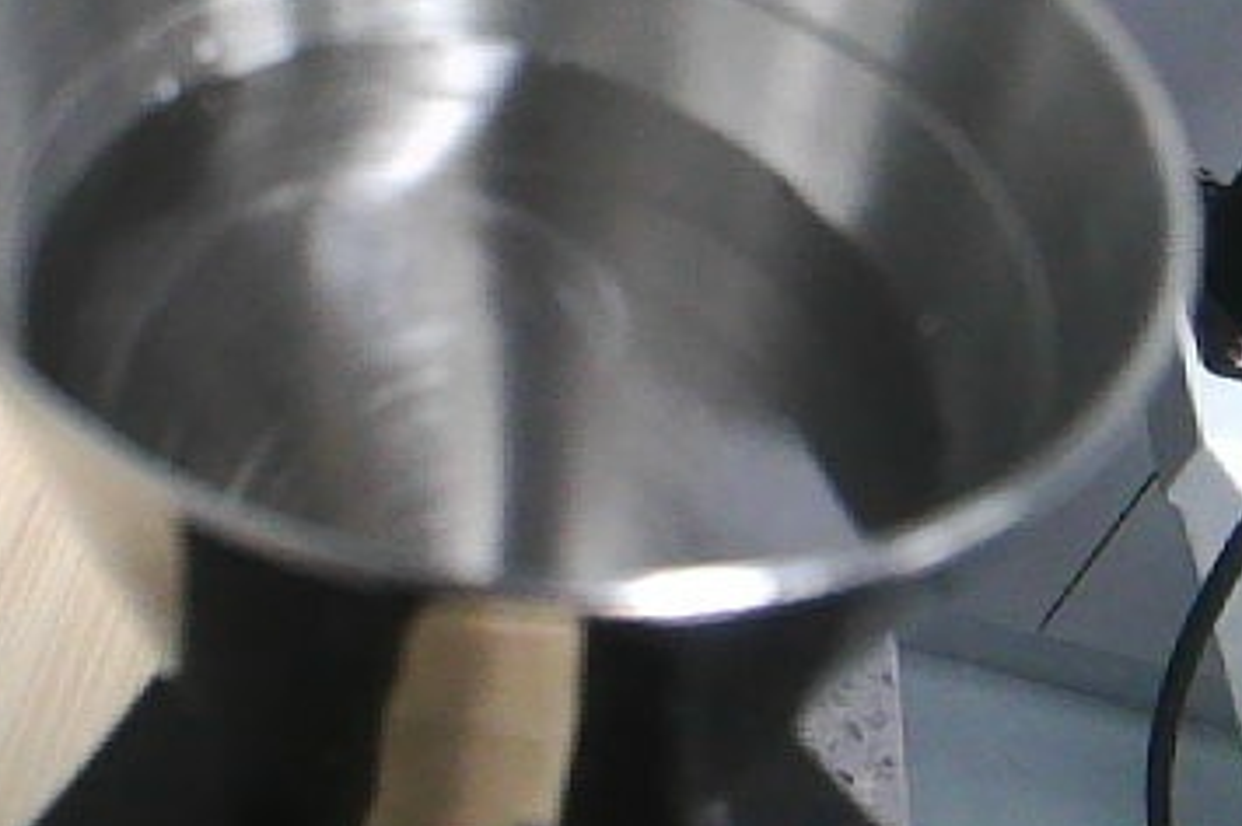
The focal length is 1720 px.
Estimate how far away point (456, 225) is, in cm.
12.0
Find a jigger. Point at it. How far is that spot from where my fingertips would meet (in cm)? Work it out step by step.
Where the fingertips would meet: at (444, 679), depth ≈ 11.6 cm
Jigger: at (537, 232), depth ≈ 12.0 cm
Ahead = object depth − fingertip depth = 12.0 − 11.6 = 0.4 cm
Right of the fingertips ≈ 0.6 cm
Down from the fingertips ≈ -3.0 cm
Straight-line distance = √(ahead² + right² + down²) = √(0.4² + 0.6² + (-3.0)²) = 3.1 cm
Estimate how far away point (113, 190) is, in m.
0.106
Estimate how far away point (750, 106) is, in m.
0.115
